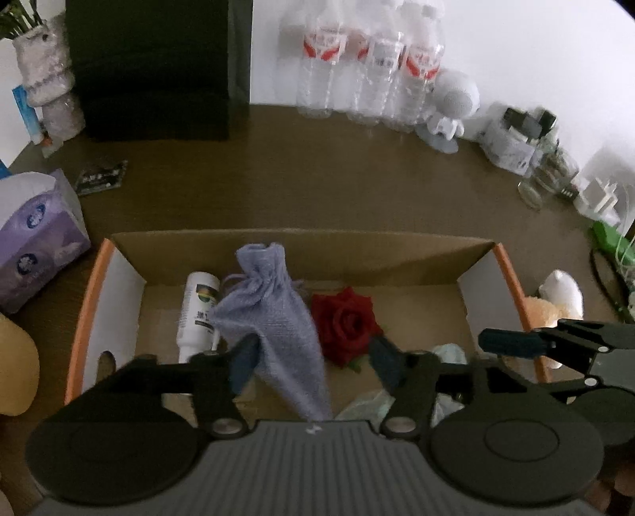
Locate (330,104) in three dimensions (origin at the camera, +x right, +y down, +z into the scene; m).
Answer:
(0.019, -0.256, 0.423)

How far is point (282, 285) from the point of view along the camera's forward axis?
0.174 metres

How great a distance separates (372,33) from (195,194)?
32.6 centimetres

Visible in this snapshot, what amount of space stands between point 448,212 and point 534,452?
0.356 m

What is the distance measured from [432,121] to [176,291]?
45.2 cm

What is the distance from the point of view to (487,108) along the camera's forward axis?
427 millimetres

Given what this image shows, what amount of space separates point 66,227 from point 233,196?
0.617ft

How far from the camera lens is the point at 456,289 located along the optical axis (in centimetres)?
28.4

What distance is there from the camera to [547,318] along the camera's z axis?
0.223 metres

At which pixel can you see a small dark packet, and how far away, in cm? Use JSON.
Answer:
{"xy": [101, 178], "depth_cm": 30.7}

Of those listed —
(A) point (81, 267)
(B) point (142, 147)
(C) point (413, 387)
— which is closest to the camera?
(C) point (413, 387)

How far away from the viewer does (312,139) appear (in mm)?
396

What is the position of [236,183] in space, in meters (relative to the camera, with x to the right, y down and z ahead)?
(-0.097, -0.096, 0.328)

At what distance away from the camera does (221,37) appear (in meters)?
0.242

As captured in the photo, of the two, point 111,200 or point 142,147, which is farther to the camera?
point 142,147

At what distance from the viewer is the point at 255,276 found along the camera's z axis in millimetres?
178

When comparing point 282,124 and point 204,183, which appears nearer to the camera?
point 204,183

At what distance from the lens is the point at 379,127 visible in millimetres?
444

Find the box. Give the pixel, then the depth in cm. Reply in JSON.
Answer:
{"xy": [86, 318], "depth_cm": 14.8}
